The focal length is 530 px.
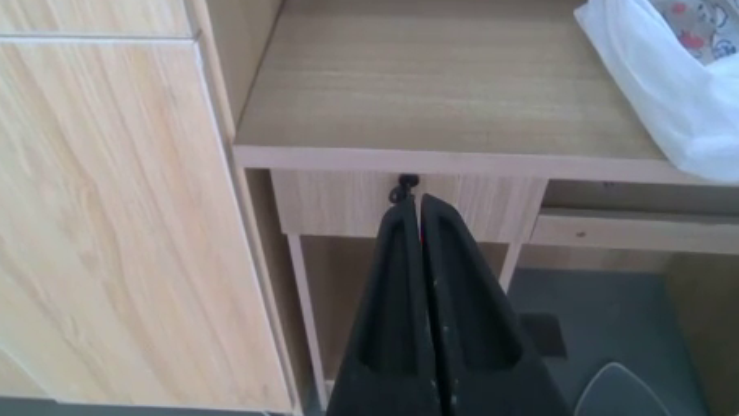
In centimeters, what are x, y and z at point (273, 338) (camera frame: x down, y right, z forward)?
(17.8, -12.8, 71.4)

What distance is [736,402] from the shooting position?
873mm

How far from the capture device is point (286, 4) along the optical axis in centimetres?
65.8

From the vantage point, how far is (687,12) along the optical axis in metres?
0.62

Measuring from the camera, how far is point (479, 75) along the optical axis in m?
0.56

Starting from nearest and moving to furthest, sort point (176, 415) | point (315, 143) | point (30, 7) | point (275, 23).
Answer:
1. point (30, 7)
2. point (315, 143)
3. point (275, 23)
4. point (176, 415)

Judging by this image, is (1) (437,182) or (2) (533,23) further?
(2) (533,23)

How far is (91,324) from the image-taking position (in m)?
0.70

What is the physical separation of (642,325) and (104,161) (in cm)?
101.3

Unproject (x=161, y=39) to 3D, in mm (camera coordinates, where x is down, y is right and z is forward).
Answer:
(-127, -158, 415)

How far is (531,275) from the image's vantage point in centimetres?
114.2

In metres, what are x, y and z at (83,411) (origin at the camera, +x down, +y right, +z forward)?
(0.358, -0.500, 0.913)

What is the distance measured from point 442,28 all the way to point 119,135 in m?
0.37

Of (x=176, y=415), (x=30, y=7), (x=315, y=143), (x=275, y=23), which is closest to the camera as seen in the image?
(x=30, y=7)

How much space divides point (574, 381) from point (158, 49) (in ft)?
2.97

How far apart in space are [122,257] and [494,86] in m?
0.44

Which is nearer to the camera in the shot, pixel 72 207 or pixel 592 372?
pixel 72 207

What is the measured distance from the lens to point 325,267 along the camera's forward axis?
30.19 inches

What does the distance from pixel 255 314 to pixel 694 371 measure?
838 millimetres

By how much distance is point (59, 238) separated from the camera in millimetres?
577

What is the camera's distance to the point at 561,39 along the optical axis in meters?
0.61

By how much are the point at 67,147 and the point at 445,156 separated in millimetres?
344

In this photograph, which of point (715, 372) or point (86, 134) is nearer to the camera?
point (86, 134)
